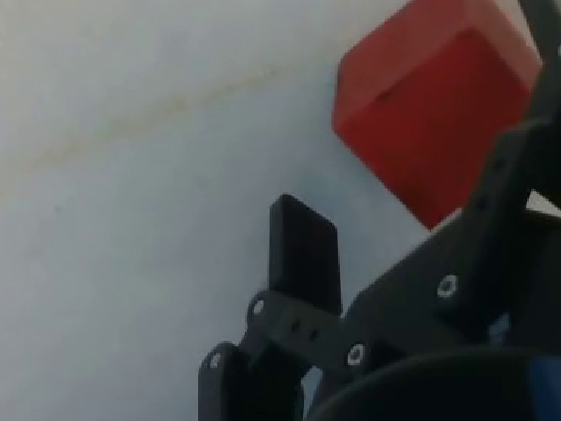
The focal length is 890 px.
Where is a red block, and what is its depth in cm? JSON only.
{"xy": [437, 108], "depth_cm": 24.3}
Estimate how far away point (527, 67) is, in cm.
25.3
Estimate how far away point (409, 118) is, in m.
0.246
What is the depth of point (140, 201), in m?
0.328
